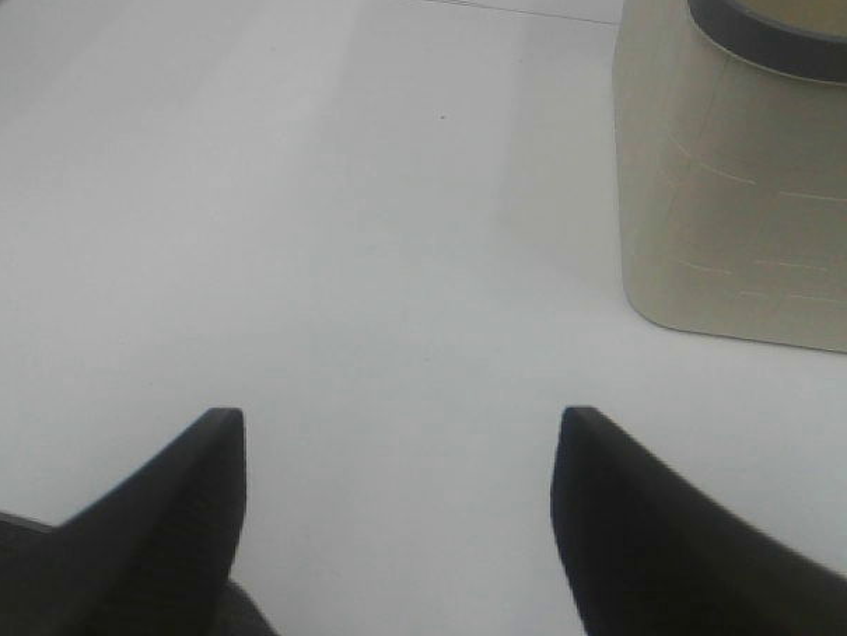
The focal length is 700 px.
Input: How far must the end effector move forward until its tips are level with the beige bin at pixel (735,175)? Round it.
Output: It's 23 cm.
Input: State the lateral offset of the beige bin at pixel (735,175) with respect to the gripper tips. Round it.
Output: 17 cm right or so.
